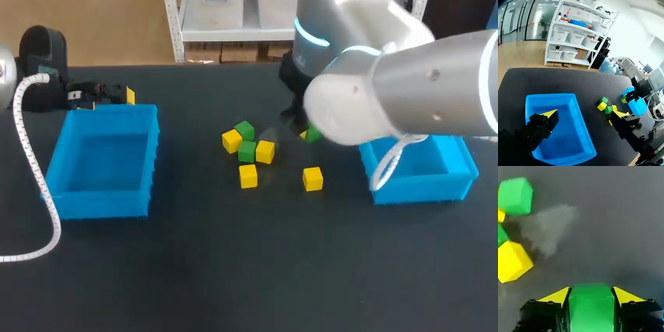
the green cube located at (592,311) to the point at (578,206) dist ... 0.111 meters
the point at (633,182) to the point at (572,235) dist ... 0.098 meters
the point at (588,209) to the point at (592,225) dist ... 0.018 meters
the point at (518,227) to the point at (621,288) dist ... 0.133 meters
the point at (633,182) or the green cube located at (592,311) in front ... the green cube located at (592,311)
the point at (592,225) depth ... 0.153 meters
